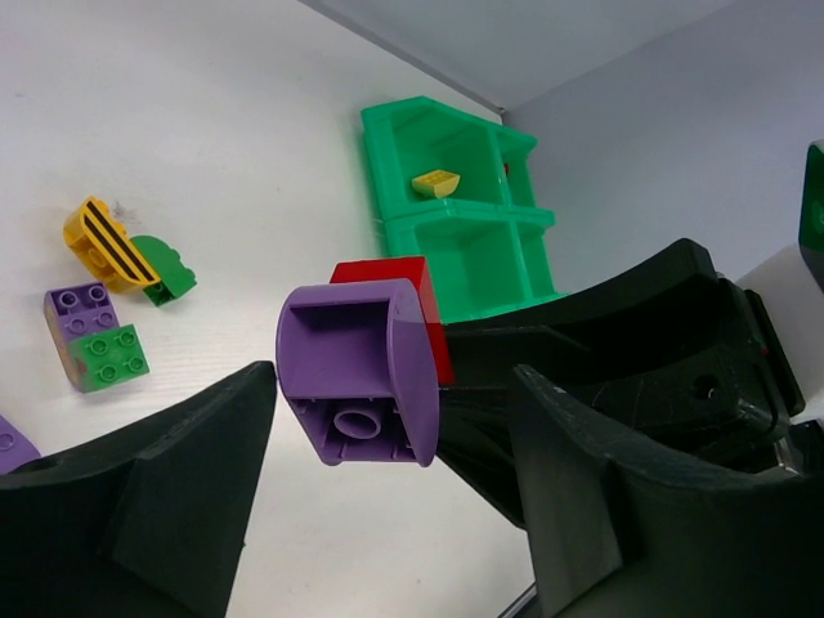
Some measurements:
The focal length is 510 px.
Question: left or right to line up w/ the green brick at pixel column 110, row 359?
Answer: left

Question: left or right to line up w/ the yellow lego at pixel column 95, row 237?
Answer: left

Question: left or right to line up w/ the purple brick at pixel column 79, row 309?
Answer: left

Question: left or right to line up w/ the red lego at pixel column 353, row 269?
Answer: left

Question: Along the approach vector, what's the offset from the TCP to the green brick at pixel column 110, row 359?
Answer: 7.9 cm

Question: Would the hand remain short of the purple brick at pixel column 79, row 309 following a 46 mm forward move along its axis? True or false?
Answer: true

